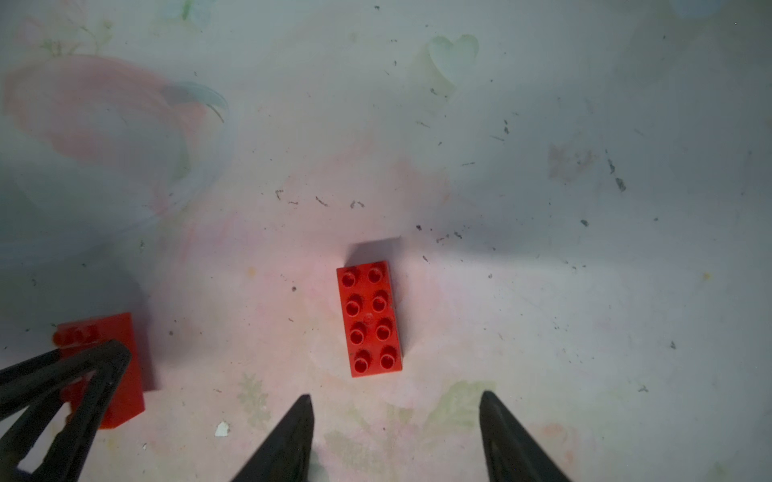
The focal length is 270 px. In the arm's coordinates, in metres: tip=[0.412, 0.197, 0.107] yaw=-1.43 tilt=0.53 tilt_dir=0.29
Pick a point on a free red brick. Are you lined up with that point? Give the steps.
Free red brick: pixel (369, 319)
Where the gripper would land: (401, 346)
Error right in the image ≈ -0.019 m
Error up in the image ≈ 0.015 m
Image right, in the arm's axes = (cos(yaw), sin(yaw)) = (cos(-1.43), sin(-1.43)) = (0.140, -0.990)
Image up, in the arm's axes = (-sin(yaw), cos(yaw)) = (0.990, 0.140)
Move = error right * image right + error up * image up = -0.019 * (0.140, -0.990) + 0.015 * (0.990, 0.140) = (0.012, 0.021) m
Goal = tip + move = (0.412, 0.197) + (0.012, 0.021) = (0.424, 0.218) m
Length of the move = sqrt(0.012^2 + 0.021^2) = 0.024 m
Lined up (within 0.02 m)? 0.024 >= 0.02, so no
